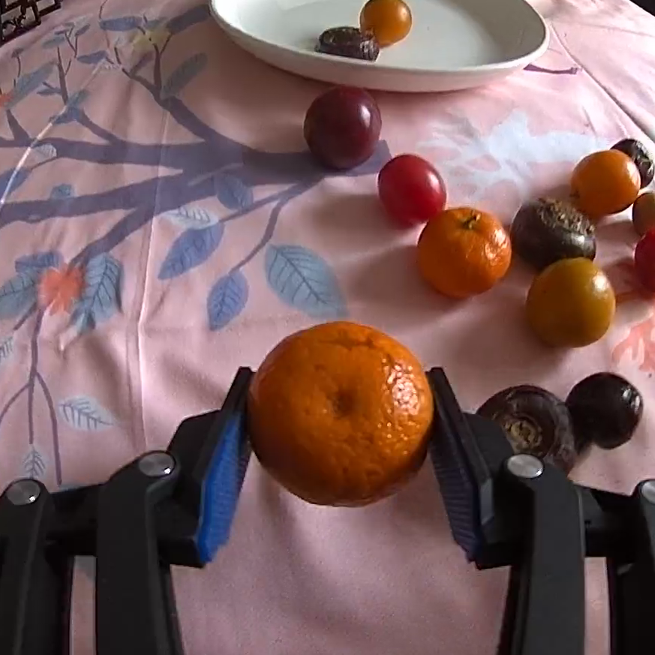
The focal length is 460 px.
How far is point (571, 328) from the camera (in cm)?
15.8
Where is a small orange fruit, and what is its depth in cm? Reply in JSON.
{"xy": [386, 19], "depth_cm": 28.3}
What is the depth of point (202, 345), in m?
0.171
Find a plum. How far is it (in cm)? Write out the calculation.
Position in the image: (343, 127)
Endpoints: (342, 88), (342, 171)
Apparent size = 171 - 88 = 83 px
Actual size: about 4.2 cm
Depth = focal length * actual size / apparent size = 460 * 4.2 / 83 = 23.3 cm
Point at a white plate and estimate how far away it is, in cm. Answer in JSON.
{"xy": [489, 10], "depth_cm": 34.7}
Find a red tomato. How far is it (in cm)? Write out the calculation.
Position in the image: (412, 190)
Endpoints: (383, 208), (437, 171)
Apparent size = sqrt((437 - 383)^2 + (208 - 171)^2) = 65 px
Actual size: about 3.0 cm
Depth = focal length * actual size / apparent size = 460 * 3.0 / 65 = 21.2 cm
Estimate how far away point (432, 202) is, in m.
0.200
